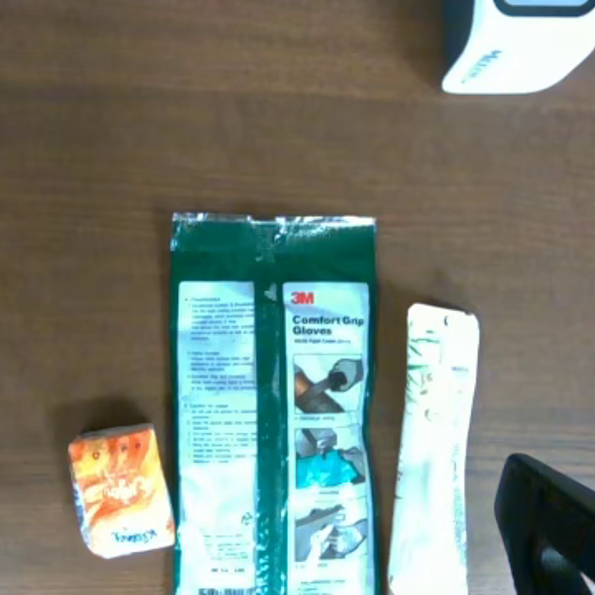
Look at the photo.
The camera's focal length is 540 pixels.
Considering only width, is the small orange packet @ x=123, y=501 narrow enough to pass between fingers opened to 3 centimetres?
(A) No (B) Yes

A

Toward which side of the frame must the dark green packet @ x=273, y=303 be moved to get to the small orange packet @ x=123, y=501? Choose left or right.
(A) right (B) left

B

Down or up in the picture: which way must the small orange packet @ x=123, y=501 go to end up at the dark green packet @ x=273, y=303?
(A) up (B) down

A

